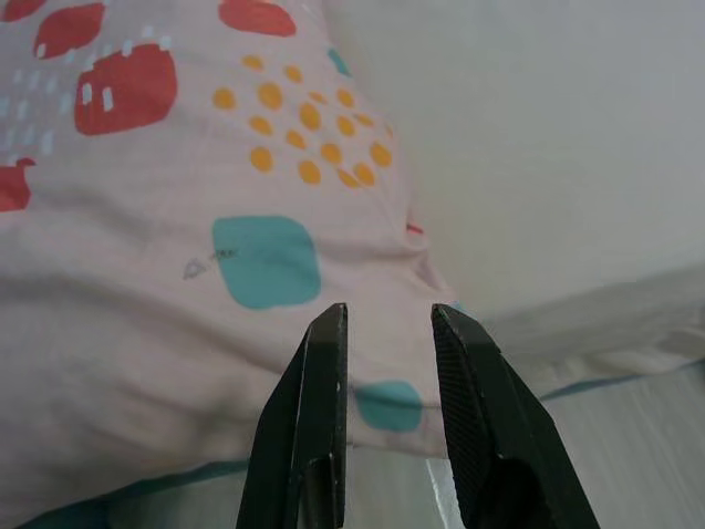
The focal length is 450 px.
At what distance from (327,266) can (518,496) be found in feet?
0.555

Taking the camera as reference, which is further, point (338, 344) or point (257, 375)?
point (257, 375)

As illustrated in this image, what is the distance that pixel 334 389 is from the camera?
0.080 meters

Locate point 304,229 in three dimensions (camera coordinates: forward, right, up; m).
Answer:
(0.232, -0.025, 0.018)

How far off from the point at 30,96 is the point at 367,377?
0.262m

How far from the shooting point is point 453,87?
423 millimetres

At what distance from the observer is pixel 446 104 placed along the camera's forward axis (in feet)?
1.350

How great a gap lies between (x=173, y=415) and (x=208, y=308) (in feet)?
0.203

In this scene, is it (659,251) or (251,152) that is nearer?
(251,152)

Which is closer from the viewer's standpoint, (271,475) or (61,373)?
(271,475)

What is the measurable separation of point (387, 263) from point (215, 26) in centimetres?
19.1

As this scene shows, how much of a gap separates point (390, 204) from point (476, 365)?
0.192 m

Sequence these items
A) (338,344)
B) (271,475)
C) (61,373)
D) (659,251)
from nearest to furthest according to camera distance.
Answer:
(271,475)
(338,344)
(61,373)
(659,251)

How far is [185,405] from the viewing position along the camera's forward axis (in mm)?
222

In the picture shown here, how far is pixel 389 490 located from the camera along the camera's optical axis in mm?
682

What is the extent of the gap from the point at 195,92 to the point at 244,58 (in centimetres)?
4.2

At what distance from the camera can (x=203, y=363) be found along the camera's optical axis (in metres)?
0.214

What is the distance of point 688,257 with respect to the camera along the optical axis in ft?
1.124

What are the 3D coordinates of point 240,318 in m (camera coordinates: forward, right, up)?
(0.212, -0.053, -0.025)

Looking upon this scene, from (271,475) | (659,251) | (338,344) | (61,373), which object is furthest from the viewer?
(659,251)

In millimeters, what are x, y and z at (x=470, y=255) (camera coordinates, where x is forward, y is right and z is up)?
(337, 90, 7)

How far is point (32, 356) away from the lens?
0.698 ft

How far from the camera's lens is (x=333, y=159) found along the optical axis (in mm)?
259
